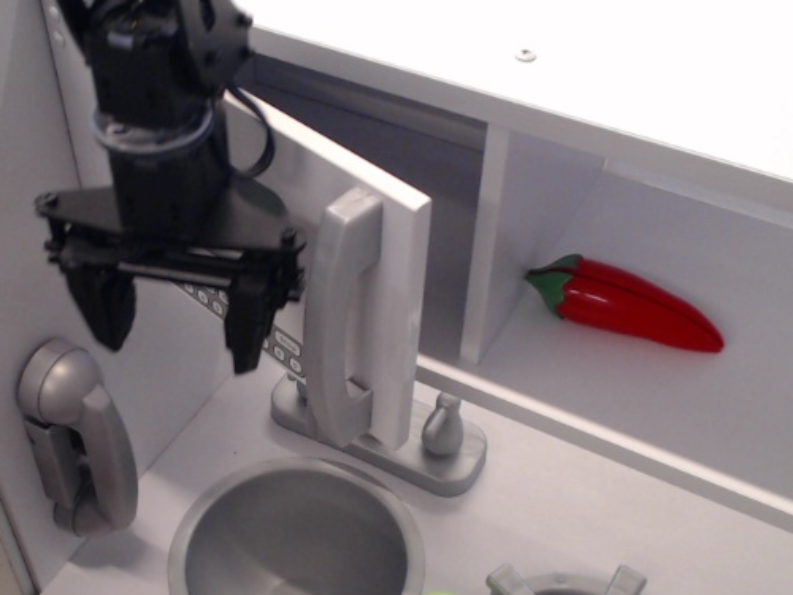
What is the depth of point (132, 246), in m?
0.38
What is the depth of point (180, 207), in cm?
33.6
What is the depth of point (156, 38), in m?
0.29
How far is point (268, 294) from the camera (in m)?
0.37
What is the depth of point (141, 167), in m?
0.33
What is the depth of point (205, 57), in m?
0.30
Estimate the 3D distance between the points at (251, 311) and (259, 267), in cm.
1.7
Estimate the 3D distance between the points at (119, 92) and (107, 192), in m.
0.07
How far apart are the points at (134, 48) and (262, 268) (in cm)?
9.6
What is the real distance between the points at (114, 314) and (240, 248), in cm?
7.7
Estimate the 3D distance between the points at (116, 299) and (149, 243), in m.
0.05
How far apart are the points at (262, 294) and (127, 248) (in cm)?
5.9
